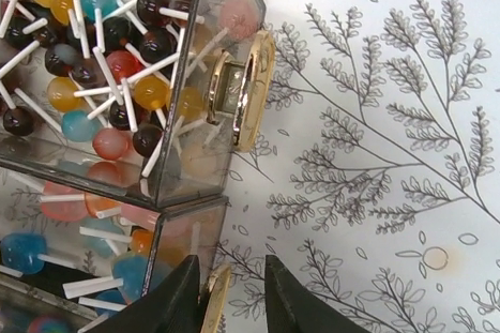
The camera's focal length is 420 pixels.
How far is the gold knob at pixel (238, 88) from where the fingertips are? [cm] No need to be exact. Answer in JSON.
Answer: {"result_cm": 6}
